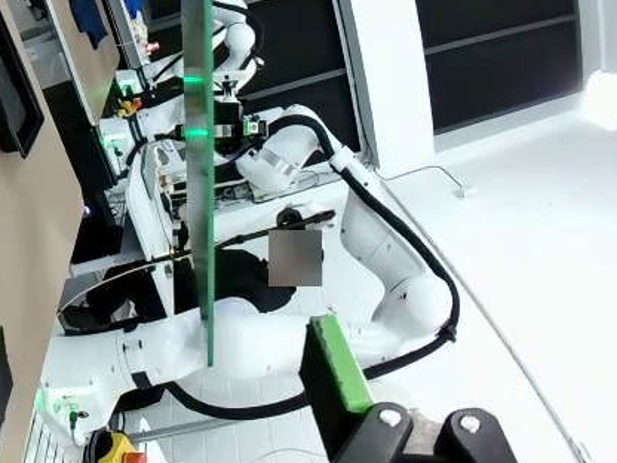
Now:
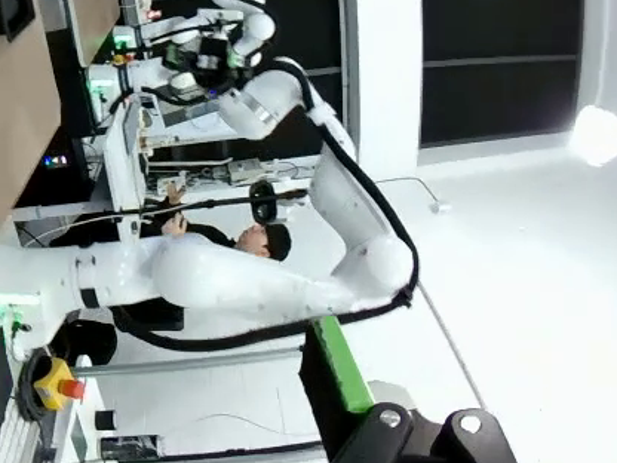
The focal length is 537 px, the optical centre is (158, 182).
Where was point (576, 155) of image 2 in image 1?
[590, 120]
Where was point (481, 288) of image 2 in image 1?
[517, 268]
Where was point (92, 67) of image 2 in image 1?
[102, 123]
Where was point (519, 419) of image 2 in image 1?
[573, 393]
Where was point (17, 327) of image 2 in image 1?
[74, 417]
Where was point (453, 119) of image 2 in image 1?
[463, 100]
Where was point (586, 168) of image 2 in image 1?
[601, 132]
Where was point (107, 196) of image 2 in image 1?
[137, 245]
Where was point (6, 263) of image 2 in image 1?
[54, 357]
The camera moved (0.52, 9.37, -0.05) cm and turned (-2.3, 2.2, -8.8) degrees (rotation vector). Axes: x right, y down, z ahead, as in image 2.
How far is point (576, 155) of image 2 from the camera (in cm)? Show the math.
Same point in image 1: (590, 120)
Lens distortion: too large to triangulate
Depth by eye ≈ 450.6 cm
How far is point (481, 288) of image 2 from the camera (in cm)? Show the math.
Same point in image 1: (517, 268)
Lens distortion: too large to triangulate
Depth by eye ≈ 327.6 cm
